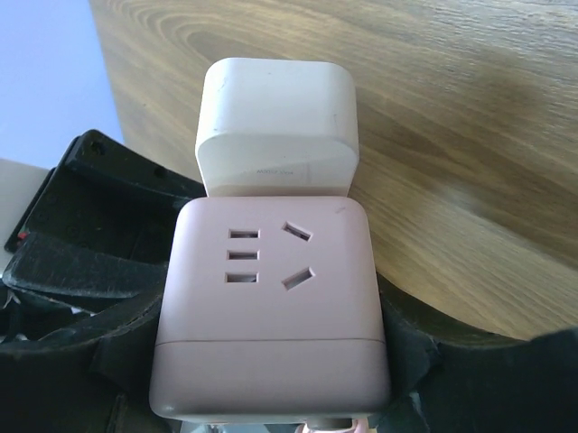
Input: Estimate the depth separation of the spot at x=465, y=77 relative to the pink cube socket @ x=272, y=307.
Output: 4.8 cm.
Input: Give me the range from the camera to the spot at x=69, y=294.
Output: 15.3 cm.
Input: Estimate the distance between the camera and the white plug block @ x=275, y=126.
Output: 9.9 cm.
